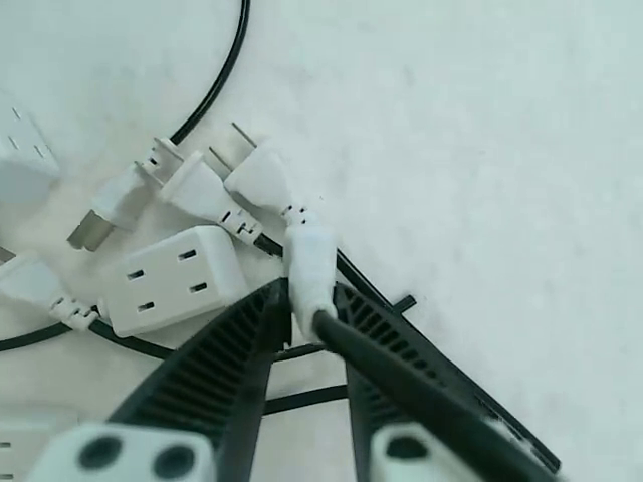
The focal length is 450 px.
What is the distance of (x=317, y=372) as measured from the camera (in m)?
0.170

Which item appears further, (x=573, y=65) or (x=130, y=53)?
(x=130, y=53)

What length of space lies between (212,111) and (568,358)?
6.32 inches

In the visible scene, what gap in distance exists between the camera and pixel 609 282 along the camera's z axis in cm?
15.8

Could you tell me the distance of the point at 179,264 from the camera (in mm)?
156

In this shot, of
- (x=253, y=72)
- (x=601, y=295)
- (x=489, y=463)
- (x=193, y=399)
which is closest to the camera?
(x=489, y=463)

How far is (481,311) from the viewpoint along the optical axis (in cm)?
16.3

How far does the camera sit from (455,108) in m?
0.167

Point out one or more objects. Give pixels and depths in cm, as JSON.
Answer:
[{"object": "held plug", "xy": [309, 259], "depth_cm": 12.8}]

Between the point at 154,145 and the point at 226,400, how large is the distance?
0.118 meters

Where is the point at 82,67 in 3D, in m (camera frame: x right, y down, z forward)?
(-0.103, -0.072, 0.189)

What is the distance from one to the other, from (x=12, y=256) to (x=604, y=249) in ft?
0.751

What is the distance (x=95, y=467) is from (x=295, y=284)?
0.066 meters

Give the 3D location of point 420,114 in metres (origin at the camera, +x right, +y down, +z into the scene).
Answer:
(0.033, -0.047, 0.169)

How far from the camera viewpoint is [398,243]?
0.551 feet

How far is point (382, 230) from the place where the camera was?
16.9cm

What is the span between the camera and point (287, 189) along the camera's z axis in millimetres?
163

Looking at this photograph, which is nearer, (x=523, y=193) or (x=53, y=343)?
(x=523, y=193)
